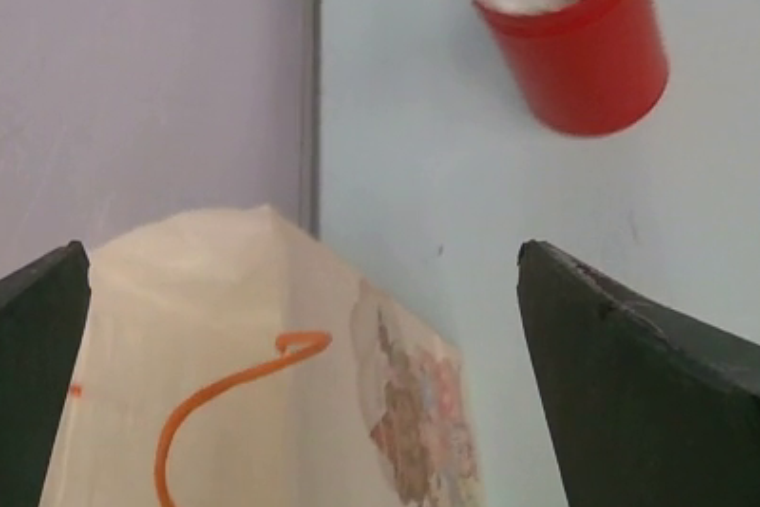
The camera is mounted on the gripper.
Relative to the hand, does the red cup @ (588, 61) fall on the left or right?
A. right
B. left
A
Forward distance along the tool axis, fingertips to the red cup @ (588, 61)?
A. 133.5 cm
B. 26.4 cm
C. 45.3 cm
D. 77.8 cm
B
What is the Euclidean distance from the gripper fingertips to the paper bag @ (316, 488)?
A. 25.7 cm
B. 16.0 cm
B
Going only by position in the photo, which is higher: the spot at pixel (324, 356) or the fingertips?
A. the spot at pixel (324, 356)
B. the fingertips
B
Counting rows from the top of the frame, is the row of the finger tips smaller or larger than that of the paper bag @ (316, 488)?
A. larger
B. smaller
B
